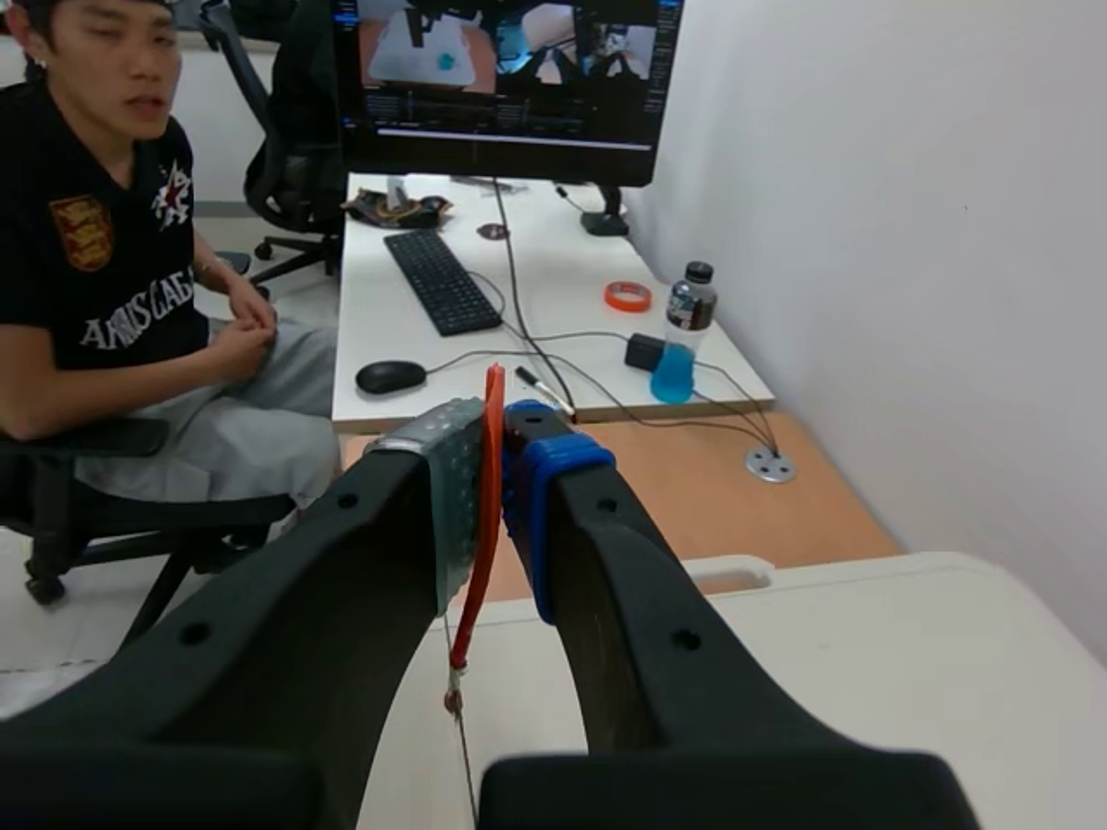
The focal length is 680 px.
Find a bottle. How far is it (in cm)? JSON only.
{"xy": [694, 301], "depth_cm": 96.3}
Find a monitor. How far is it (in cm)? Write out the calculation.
Pixel: (459, 87)
Endpoints: (339, 93), (666, 93)
Apparent size = 666 - 339 = 327 px
Actual size ~ 58.9 cm
Depth = focal length * actual size / apparent size = 680 * 58.9 / 327 = 122.5 cm
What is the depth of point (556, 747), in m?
0.412
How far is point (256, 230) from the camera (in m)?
2.940
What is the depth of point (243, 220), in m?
3.025
